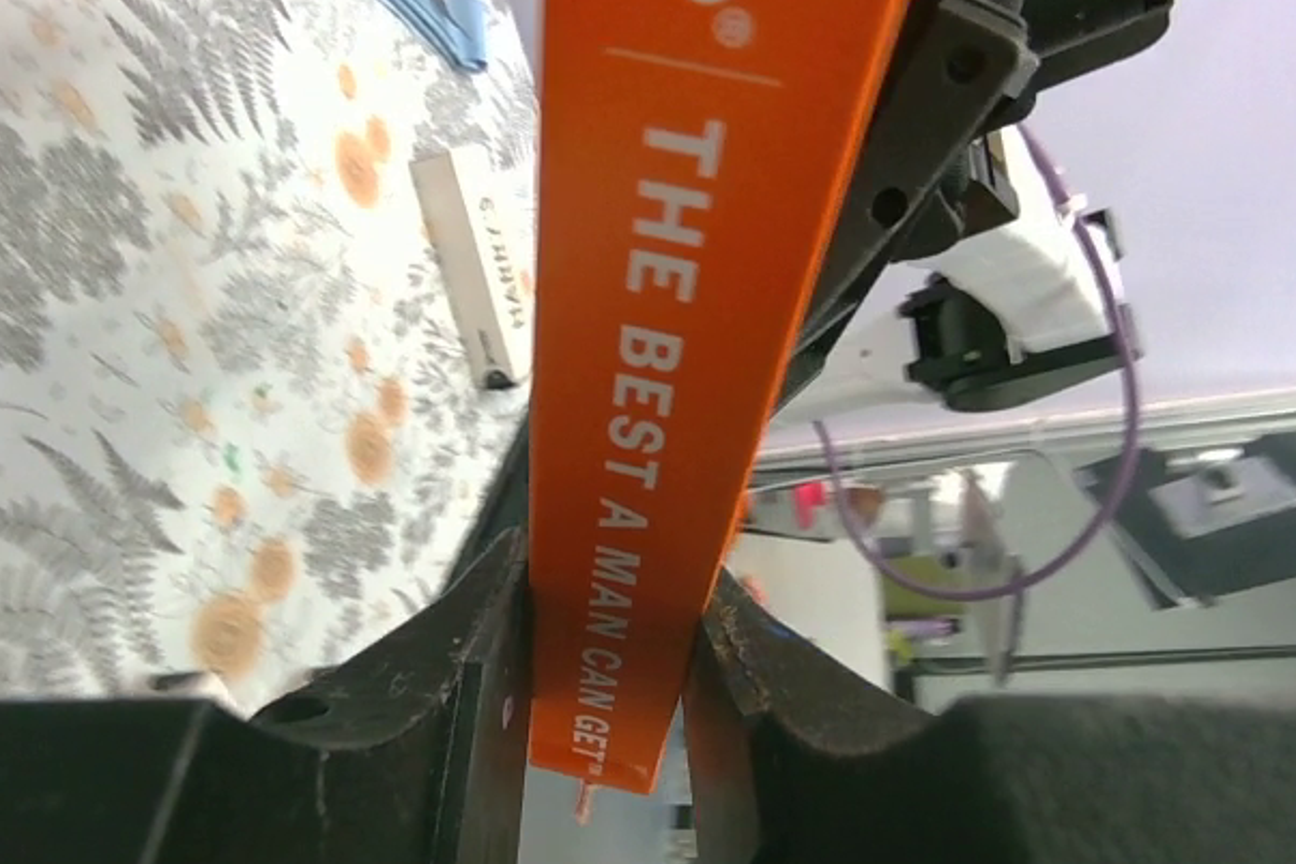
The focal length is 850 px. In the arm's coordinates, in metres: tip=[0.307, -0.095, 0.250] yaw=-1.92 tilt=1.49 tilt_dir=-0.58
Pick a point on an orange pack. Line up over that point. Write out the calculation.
Orange pack: pixel (714, 63)
Going straight down, the gripper lands: left of the picture
Error right in the picture ≈ -0.092 m (measured parallel to the ground, though from here the point appears right of the landing spot)
Error up in the picture ≈ 0.004 m
Picture right, in the arm's axes = (cos(yaw), sin(yaw)) = (cos(-1.92), sin(-1.92)) = (-0.342, -0.940)
Picture up, in the arm's axes = (-sin(yaw), cos(yaw)) = (0.940, -0.342)
Move = error right × picture right + error up × picture up = -0.092 × (-0.342, -0.940) + 0.004 × (0.940, -0.342) = (0.035, 0.085) m
Goal = tip + move = (0.307, -0.095) + (0.035, 0.085) = (0.342, -0.010) m
Distance to move = √(0.035² + 0.085²) = 0.092 m
Lined up already (within 0.02 m)? 0.092 ≥ 0.02, so no
